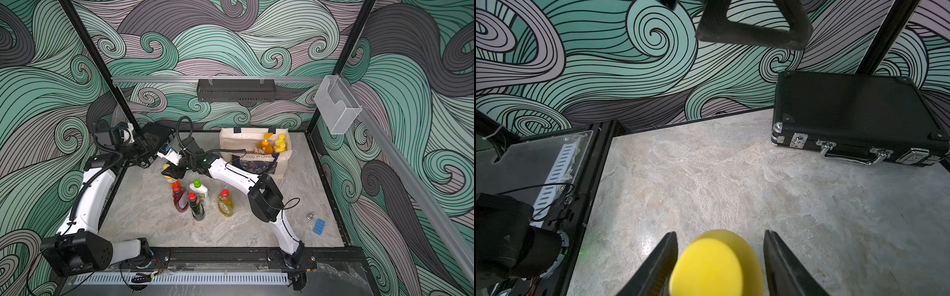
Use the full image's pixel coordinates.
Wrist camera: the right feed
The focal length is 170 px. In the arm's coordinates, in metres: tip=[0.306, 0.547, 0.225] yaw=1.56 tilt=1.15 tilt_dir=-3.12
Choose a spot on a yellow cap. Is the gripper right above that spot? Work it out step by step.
Yellow cap: at (717, 264)
Going straight down, the gripper lands at: (718, 241)
Error right in the image: about 0.000 m
Error up in the image: about -0.013 m
Image right, in the arm's axes = (cos(yaw), sin(yaw)) = (cos(1.56), sin(1.56)) = (0.011, 1.000)
Image up, in the arm's axes = (-sin(yaw), cos(yaw)) = (-1.000, 0.011)
Move = error right * image right + error up * image up = 0.000 * (0.011, 1.000) + (-0.013) * (-1.000, 0.011) = (0.013, 0.000) m
New position = tip + move = (0.306, 0.547) + (0.013, 0.000) = (0.319, 0.547) m
Length of the move = sqrt(0.013^2 + 0.000^2) = 0.013 m
Lined up (within 0.02 m)? 0.013 < 0.02, so yes
